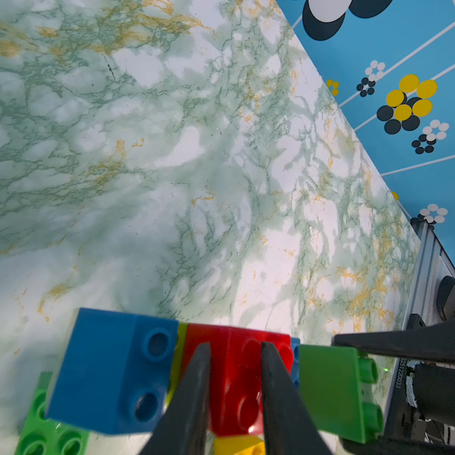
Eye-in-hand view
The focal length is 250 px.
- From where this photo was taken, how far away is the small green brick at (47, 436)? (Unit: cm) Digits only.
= 13
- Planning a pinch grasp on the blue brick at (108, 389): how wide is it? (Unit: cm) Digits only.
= 4
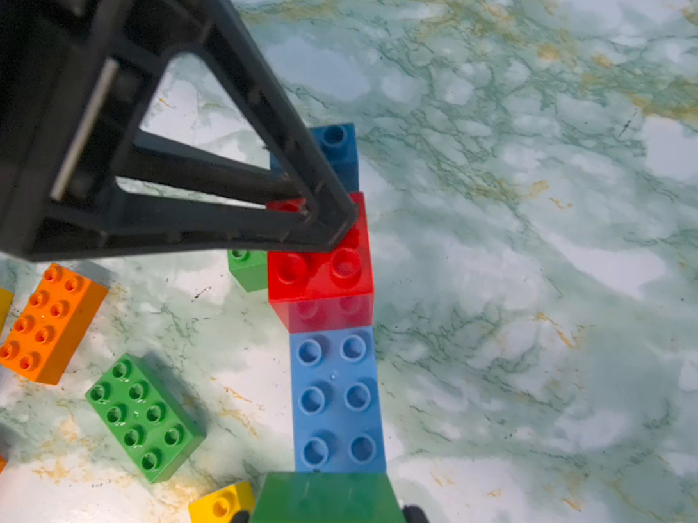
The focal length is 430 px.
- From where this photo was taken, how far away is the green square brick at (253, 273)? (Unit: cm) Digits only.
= 24
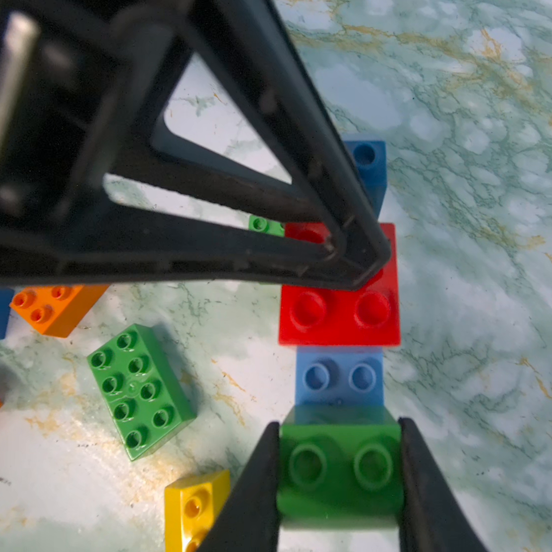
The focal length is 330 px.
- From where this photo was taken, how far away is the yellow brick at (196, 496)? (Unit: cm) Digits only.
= 16
